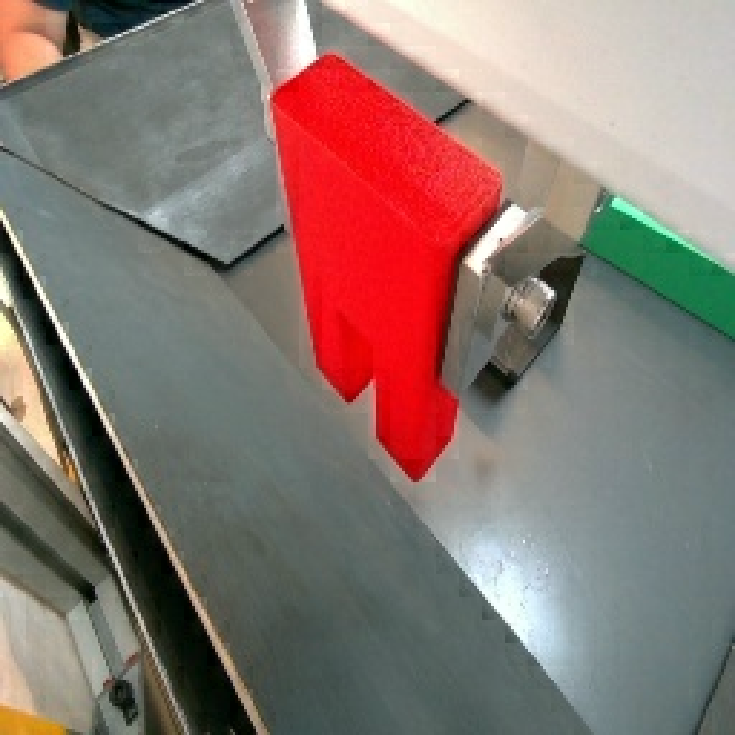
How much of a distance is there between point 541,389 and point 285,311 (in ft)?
0.863

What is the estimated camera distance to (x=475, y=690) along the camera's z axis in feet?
0.804

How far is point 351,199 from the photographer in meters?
0.119

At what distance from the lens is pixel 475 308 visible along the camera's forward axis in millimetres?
110

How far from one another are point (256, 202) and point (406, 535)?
348mm

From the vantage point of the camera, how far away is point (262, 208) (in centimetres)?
52.7

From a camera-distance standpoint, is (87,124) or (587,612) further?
(87,124)

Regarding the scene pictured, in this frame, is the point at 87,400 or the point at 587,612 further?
the point at 587,612

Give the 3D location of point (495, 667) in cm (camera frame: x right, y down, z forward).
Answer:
(8.3, 13.7, 27.0)

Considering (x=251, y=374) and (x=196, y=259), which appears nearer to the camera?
(x=251, y=374)

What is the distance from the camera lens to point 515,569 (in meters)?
0.340

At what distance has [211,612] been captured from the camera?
0.619ft

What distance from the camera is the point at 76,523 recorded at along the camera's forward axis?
1.194 ft

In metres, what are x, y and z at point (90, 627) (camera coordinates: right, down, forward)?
(-0.213, 0.155, 0.352)

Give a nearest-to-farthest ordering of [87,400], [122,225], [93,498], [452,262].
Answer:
[452,262], [93,498], [87,400], [122,225]

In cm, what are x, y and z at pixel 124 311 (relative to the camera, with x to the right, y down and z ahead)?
(-17.1, -3.1, 32.5)

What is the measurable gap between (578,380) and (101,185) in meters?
0.497

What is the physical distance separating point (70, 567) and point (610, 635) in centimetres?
41.3

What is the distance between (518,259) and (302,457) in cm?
23.9

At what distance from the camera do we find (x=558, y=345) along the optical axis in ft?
1.453

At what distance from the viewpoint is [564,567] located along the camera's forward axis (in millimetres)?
341

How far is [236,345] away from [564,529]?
294mm

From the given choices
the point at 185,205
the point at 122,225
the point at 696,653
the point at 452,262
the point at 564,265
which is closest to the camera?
the point at 452,262
